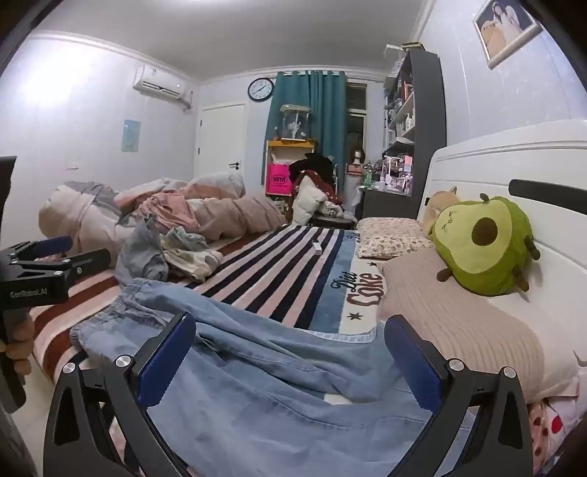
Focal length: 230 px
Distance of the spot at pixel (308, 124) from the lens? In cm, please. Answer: Approximately 268 cm.
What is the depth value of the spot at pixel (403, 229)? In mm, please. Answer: Roughly 1140 mm from the viewpoint.
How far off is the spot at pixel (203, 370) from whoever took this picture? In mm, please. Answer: Its depth is about 300 mm.
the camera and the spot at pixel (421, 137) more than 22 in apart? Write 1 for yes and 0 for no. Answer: 1
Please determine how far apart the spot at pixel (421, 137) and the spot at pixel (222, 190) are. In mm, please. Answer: I get 1340 mm.
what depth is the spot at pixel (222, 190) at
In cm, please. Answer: I'd estimate 107 cm.
